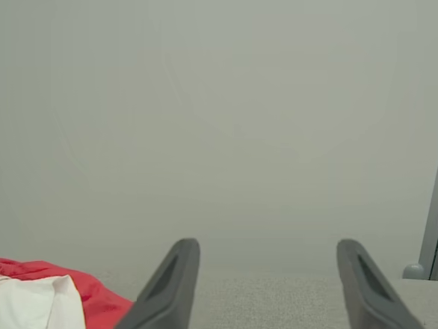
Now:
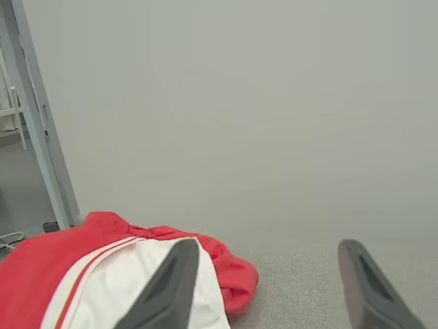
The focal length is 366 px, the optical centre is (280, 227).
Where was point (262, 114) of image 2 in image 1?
[176, 137]
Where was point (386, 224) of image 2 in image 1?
[300, 251]
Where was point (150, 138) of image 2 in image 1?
[55, 156]
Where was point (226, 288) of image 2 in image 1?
out of view
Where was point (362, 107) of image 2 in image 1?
[275, 137]
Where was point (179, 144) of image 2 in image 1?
[86, 164]
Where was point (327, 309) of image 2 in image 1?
out of view
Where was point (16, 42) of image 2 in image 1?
out of view
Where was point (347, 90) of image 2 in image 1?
[260, 120]
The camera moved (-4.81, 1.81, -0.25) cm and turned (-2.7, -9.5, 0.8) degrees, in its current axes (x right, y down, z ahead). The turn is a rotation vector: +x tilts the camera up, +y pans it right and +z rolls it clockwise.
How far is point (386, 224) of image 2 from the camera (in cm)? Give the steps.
In image 1: (300, 251)
Lens distortion: small
With the camera's turn undone = (300, 251) rotated by (2.7, 9.5, -0.8) degrees = (362, 233)
Shift in x = 362 - 386 = -24 px
Pixels from centre = 362 - 280 = 82 px
Depth = (focal length * move right - pixels from centre * move ahead) / shift = (366 * (-4.81) - 82 * (-0.25)) / (-24) = (-1760.46 - (-20.5)) / (-24) = -1739.96 / (-24) = 72.5 cm
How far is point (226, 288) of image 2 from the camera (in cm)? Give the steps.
In image 1: out of view, so can't triangulate
Depth by eye ≈ 30.6 cm
